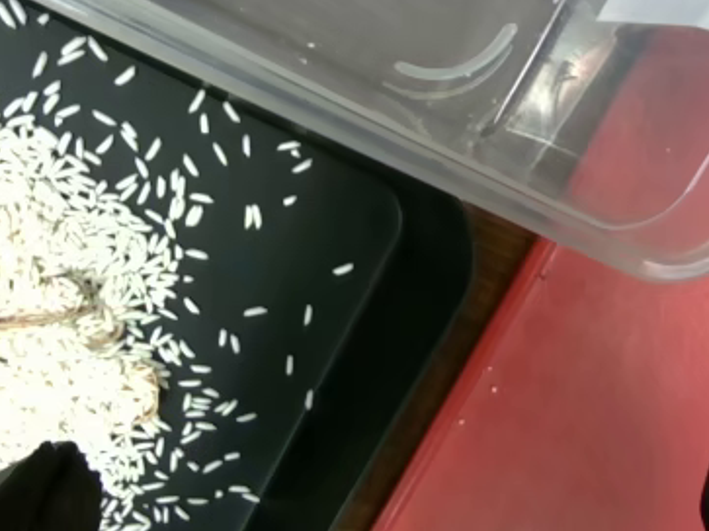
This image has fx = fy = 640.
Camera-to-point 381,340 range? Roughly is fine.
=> 204 mm.
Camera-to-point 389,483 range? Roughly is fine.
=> 236 mm.
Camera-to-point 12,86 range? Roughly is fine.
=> 172 mm.
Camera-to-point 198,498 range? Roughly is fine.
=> 223 mm.
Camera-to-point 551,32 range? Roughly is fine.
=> 187 mm.
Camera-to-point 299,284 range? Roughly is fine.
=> 203 mm.
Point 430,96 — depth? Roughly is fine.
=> 188 mm.
